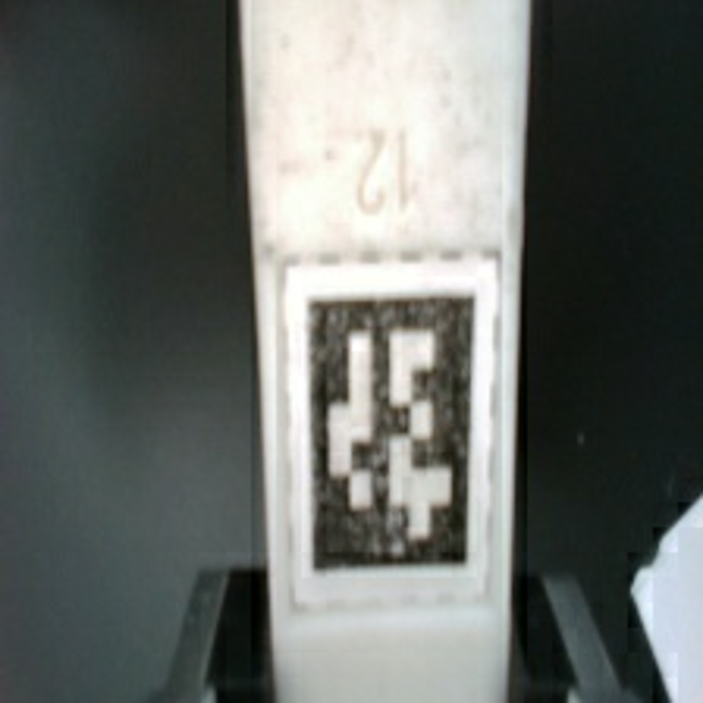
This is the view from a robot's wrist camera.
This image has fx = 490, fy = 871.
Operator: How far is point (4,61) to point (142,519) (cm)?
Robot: Roughly 5.7 centimeters.
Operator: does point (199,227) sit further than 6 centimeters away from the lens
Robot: Yes.
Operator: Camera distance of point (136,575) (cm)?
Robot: Roughly 11.0 centimeters.
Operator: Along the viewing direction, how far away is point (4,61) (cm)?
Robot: Roughly 9.2 centimeters.
